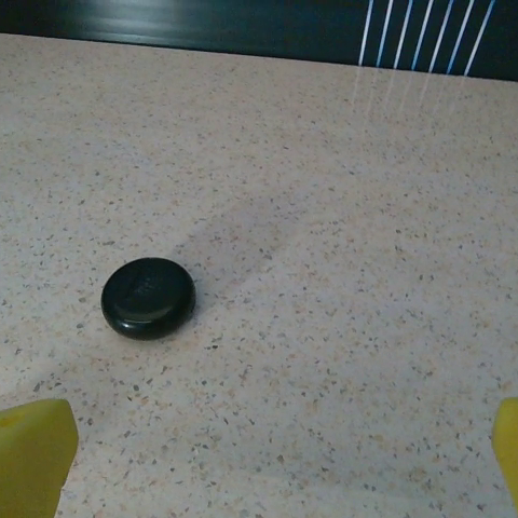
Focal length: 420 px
For the black case at pixel (148, 298), the width is 4.8 cm.
The distance from the camera to the black case at pixel (148, 298) is 21.8 cm.
